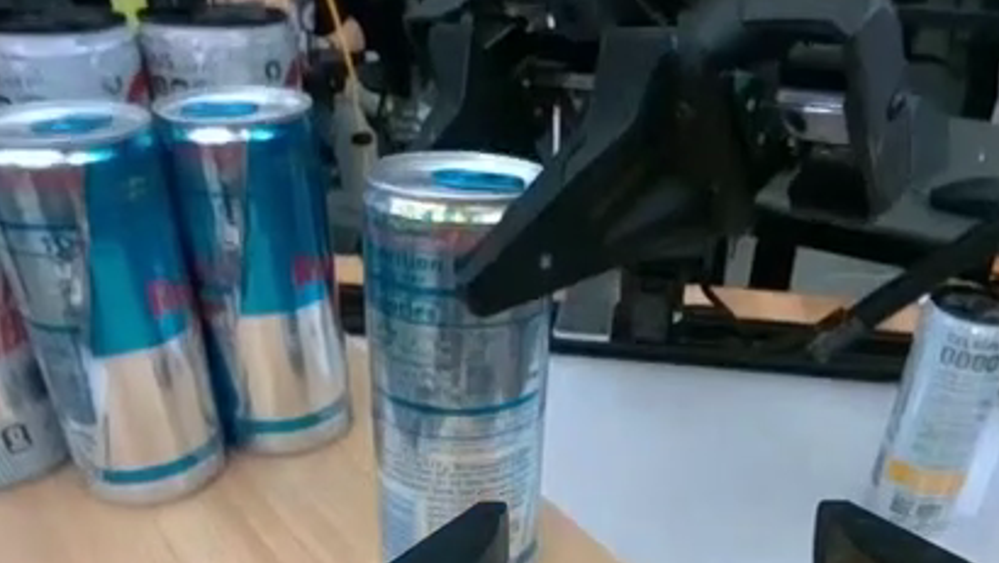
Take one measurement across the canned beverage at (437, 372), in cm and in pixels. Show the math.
Real size ≈ 4.8 cm
Opposite edges: (371, 372), (547, 372)
Size in the image = 547 − 371 = 176 px
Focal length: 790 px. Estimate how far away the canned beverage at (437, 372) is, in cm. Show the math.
Distance = focal length × real size ÷ size in the image = 790 × 4.8 ÷ 176 = 21.5 cm
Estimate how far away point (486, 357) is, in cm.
20.9
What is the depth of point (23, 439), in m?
0.289
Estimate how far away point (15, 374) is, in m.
0.278
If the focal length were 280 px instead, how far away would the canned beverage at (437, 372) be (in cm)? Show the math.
Distance = focal length × real size ÷ size in the image = 280 × 4.8 ÷ 176 = 7.6 cm
